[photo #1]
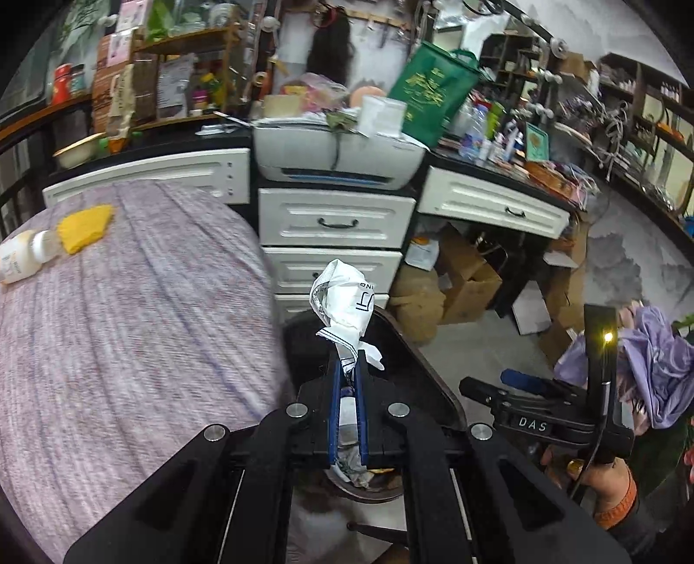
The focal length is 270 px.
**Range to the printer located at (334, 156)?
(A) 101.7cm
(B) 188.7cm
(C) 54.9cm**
C

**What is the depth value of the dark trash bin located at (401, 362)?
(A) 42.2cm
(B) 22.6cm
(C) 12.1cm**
A

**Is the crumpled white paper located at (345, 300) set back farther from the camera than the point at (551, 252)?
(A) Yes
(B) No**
B

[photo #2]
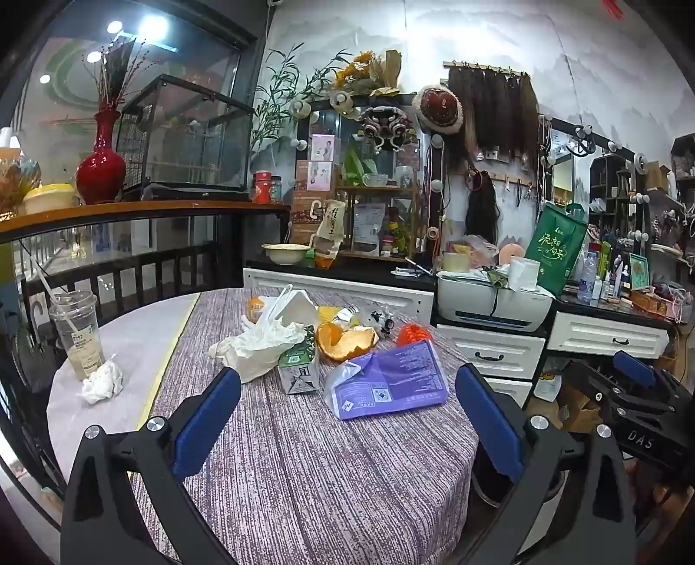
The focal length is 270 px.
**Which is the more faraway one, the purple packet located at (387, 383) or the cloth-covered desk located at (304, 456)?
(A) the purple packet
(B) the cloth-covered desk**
A

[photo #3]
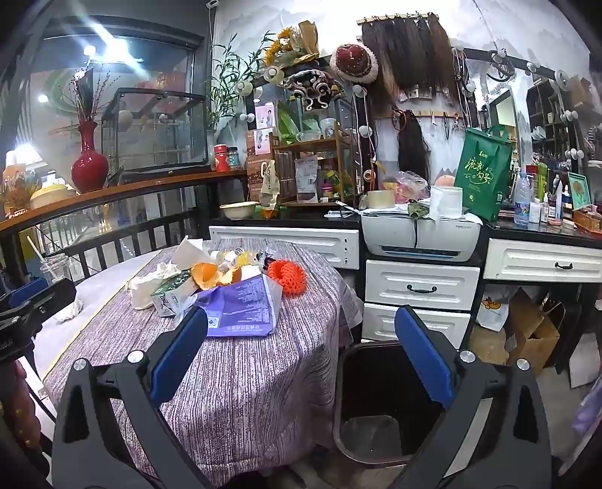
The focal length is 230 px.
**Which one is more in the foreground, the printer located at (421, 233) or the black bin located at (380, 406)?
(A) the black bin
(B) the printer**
A

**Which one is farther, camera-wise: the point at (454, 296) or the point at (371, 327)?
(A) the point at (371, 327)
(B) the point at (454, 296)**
A

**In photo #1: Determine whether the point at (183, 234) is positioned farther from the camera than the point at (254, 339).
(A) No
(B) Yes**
B

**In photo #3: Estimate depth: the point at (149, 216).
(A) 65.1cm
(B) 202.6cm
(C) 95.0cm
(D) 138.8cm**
D

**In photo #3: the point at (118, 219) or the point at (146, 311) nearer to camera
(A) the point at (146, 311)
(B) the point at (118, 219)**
A

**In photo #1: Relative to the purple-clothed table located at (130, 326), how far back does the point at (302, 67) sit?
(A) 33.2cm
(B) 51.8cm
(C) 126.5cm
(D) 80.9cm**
B

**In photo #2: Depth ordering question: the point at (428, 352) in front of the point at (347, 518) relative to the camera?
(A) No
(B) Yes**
A

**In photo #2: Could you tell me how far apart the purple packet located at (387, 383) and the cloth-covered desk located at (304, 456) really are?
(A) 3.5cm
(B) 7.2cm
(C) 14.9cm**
C

